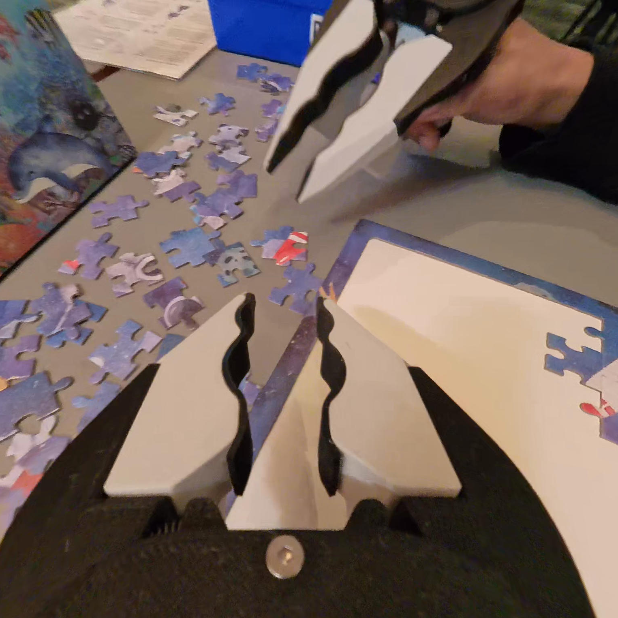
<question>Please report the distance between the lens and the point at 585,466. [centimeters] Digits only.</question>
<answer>16.7</answer>
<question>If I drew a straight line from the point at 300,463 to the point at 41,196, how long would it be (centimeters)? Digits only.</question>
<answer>24.2</answer>
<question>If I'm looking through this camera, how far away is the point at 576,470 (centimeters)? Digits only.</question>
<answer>16.6</answer>
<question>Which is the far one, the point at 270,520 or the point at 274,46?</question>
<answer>point at 274,46</answer>
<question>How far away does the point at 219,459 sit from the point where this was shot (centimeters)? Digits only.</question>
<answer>6.5</answer>
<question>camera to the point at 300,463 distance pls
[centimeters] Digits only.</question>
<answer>15.6</answer>
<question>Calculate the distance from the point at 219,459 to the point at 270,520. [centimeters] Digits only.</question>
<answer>10.1</answer>
